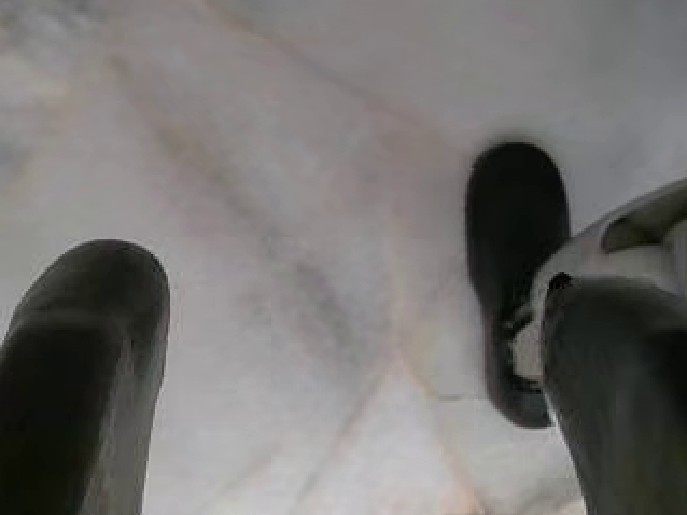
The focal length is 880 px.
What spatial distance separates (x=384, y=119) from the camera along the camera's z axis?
612mm

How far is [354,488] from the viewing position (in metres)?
0.653

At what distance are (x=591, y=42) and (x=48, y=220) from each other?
403 mm

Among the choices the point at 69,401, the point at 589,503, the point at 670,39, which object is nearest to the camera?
the point at 69,401

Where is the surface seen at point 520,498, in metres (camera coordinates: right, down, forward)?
(0.124, 0.171, 0.649)

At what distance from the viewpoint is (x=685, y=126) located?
60.9cm

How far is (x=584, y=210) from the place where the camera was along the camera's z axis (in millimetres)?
619

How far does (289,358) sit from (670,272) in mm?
388

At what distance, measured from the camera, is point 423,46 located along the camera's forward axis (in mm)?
603

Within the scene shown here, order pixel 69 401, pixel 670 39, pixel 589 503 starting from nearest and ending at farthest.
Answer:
pixel 69 401
pixel 589 503
pixel 670 39

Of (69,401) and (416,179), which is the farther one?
(416,179)

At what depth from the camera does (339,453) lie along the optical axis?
65.0 cm

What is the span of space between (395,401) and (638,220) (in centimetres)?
35.1

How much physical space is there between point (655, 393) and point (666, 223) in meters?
0.247

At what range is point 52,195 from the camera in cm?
62.8

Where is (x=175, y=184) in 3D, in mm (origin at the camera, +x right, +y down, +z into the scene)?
(-121, -53, 624)

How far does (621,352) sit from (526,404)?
548 mm

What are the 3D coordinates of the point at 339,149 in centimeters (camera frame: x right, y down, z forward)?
(-0.4, -7.6, 61.7)

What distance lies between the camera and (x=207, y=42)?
60.7 cm

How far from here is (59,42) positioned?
61.1 centimetres

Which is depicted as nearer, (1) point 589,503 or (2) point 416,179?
(1) point 589,503

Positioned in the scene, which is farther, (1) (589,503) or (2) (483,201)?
(2) (483,201)

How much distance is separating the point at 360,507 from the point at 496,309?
0.585ft
